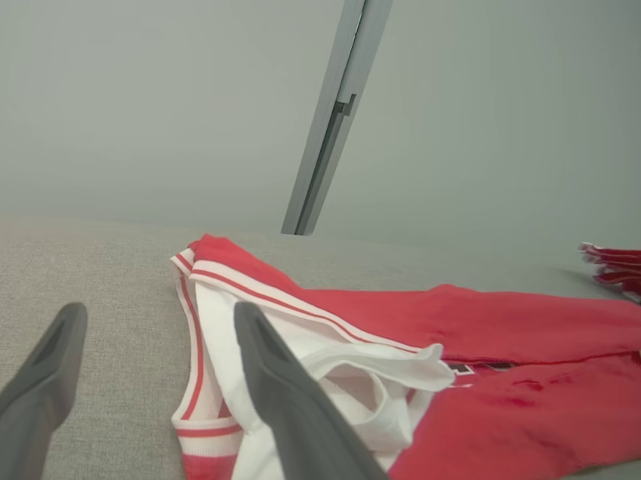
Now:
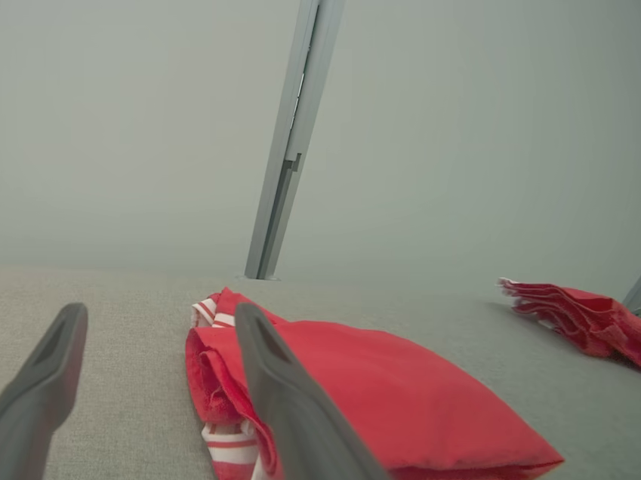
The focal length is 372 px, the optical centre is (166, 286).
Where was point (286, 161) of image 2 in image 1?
[338, 104]
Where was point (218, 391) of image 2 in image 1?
hidden
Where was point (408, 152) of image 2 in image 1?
[478, 96]
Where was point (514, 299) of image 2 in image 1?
[597, 266]
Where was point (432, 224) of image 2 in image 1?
[494, 181]
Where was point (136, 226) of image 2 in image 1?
[165, 176]
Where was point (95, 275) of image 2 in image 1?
[124, 226]
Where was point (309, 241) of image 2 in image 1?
[355, 197]
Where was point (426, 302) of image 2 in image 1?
[497, 266]
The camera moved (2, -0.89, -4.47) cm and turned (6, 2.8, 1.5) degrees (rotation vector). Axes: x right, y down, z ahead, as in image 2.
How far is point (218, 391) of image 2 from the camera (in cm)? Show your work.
Same point in image 1: hidden, so can't triangulate
Depth by eye: about 23.6 cm
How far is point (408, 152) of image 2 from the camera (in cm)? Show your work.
Same point in image 1: (478, 96)
Lens distortion: too large to triangulate
Depth by eye: about 69.5 cm
